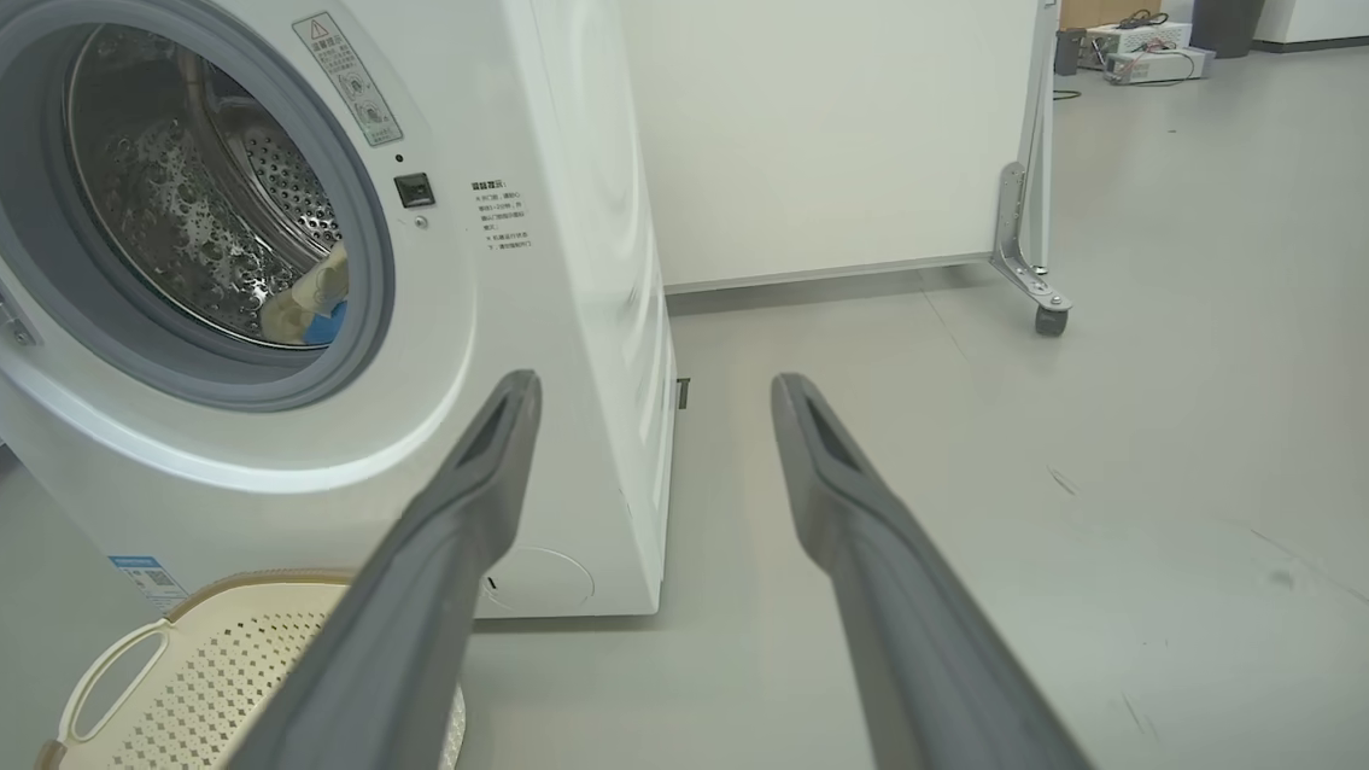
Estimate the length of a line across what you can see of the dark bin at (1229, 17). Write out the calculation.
Physical size ≈ 26.4 cm
Edges: (1193, 16), (1259, 18)
Size in pixels = √((1259 − 1193)² + (18 − 16)²) = 66 px
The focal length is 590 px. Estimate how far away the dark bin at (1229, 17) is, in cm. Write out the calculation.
Depth = focal length × physical size ÷ size in pixels = 590 × 26.4 ÷ 66 = 236.0 cm
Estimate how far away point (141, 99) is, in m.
0.638
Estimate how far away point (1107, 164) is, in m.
1.535
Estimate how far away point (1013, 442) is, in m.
0.747
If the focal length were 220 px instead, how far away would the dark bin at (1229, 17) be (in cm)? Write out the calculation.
Depth = focal length × physical size ÷ size in pixels = 220 × 26.4 ÷ 66 = 88.0 cm
